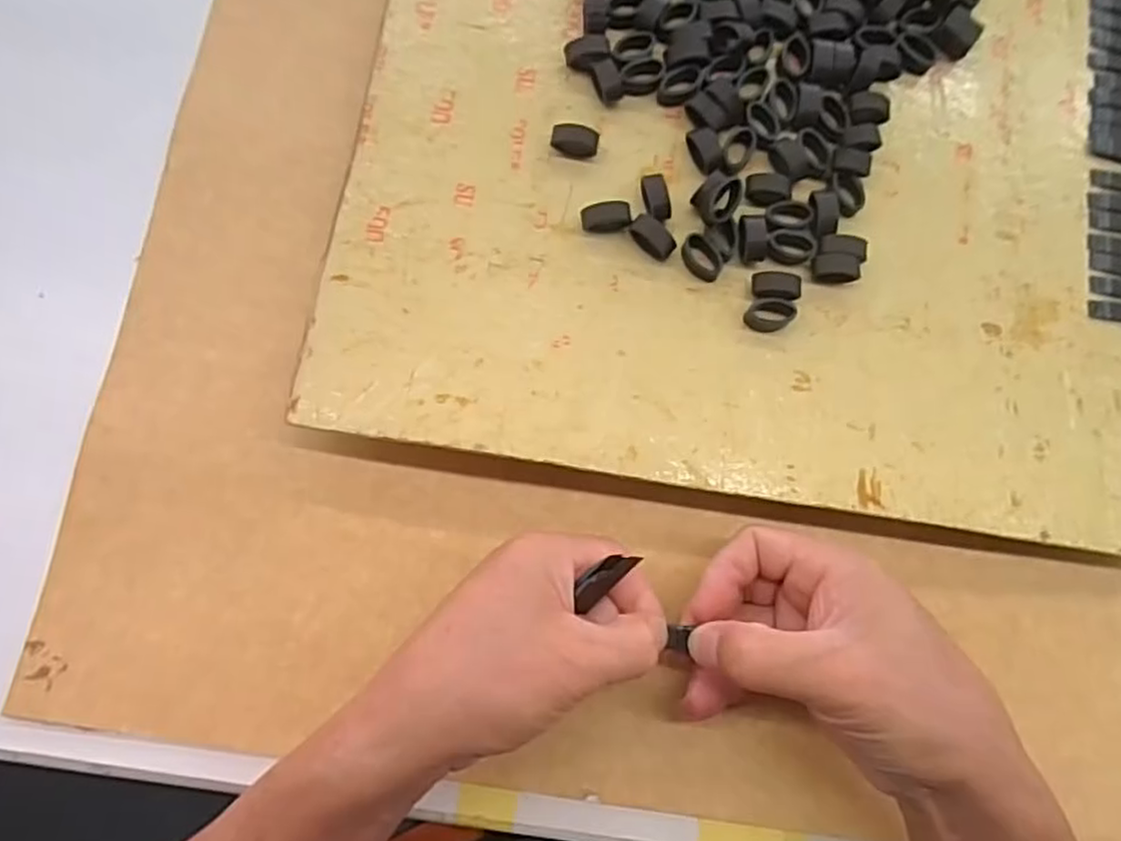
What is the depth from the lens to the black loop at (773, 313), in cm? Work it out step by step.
Opposite edges: (743, 315), (796, 315)
Actual size across the line of sight ≈ 2.4 cm
Size in pixels = 796 - 743 = 53 px
Focal length ≈ 720 px
Distance from the camera = focal length * actual size / size in pixels = 720 * 2.4 / 53 = 32.6 cm
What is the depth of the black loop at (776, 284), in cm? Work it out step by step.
Opposite edges: (750, 283), (801, 286)
Actual size across the line of sight ≈ 2.3 cm
Size in pixels = sqrt((801 - 750)^2 + (286 - 283)^2) = 51 px
Distance from the camera = focal length * actual size / size in pixels = 720 * 2.3 / 51 = 32.5 cm
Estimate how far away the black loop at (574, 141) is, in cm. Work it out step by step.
Opposite edges: (550, 141), (599, 141)
Actual size across the line of sight ≈ 2.3 cm
Size in pixels = 599 - 550 = 49 px
Distance from the camera = focal length * actual size / size in pixels = 720 * 2.3 / 49 = 33.8 cm
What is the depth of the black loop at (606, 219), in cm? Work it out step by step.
Opposite edges: (580, 220), (631, 214)
Actual size across the line of sight ≈ 2.3 cm
Size in pixels = sqrt((631 - 580)^2 + (220 - 214)^2) = 51 px
Distance from the camera = focal length * actual size / size in pixels = 720 * 2.3 / 51 = 32.5 cm
